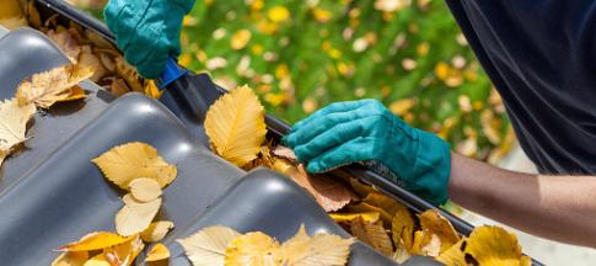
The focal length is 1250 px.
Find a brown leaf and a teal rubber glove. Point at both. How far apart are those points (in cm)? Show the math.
Brown leaf: pixel (323, 189), depth ≈ 148.9 cm
Teal rubber glove: pixel (374, 145), depth ≈ 154.4 cm
Gap across the image ≈ 8.1 cm
Depth gap = 154.4 − 148.9 = 5.5 cm
Distance = √(gap across the image² + depth gap²) = √(8.1² + 5.5²) = 9.8 cm
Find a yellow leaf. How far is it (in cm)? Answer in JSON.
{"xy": [134, 165], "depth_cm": 140.8}
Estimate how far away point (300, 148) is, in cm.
151.7
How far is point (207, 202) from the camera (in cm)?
139.0
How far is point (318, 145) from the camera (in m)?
1.512
